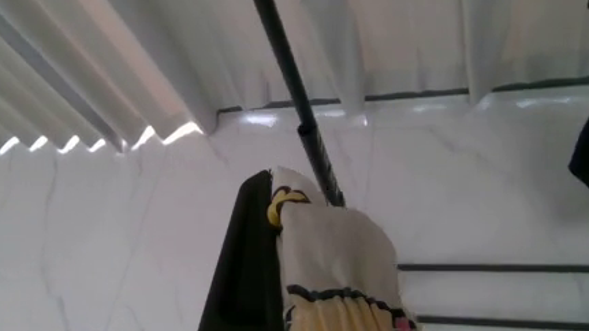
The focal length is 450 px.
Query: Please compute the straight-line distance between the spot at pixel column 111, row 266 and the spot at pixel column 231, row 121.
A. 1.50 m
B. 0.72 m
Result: B. 0.72 m
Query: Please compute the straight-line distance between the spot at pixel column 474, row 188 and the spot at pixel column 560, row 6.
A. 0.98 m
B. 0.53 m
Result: B. 0.53 m
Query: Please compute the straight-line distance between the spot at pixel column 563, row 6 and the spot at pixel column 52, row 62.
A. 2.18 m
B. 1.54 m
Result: B. 1.54 m
